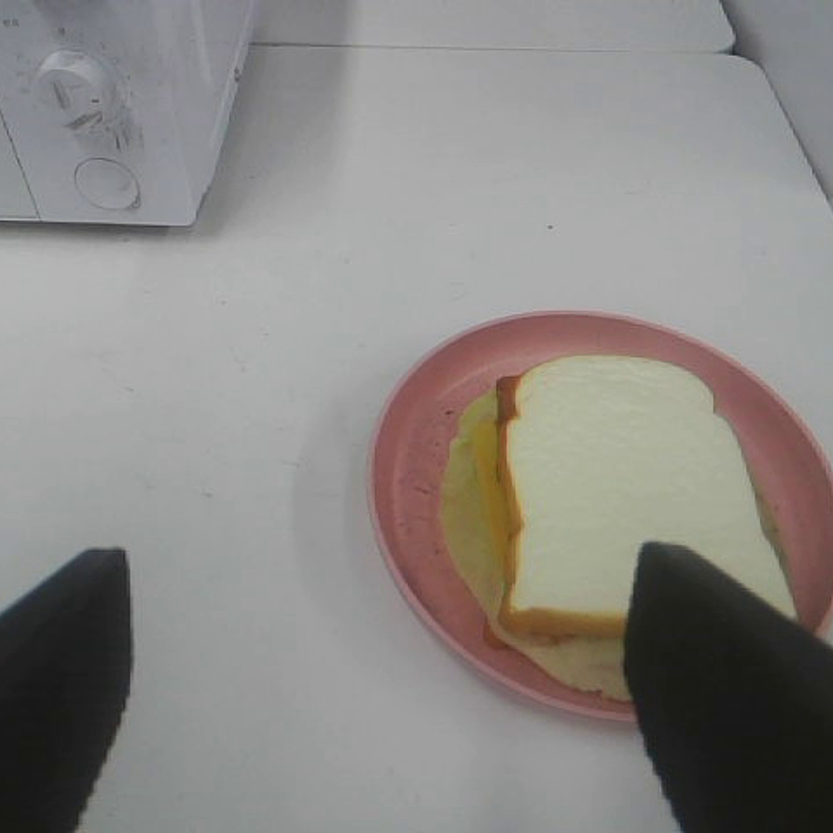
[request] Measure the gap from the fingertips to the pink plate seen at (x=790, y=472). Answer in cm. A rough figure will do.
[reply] 34
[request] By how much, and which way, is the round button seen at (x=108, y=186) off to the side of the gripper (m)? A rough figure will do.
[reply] left 0.15
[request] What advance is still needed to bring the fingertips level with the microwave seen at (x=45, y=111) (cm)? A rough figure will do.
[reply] 37
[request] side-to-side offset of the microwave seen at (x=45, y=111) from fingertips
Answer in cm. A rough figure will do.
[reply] left 16
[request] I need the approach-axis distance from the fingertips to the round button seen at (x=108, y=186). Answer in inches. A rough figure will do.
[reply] 16
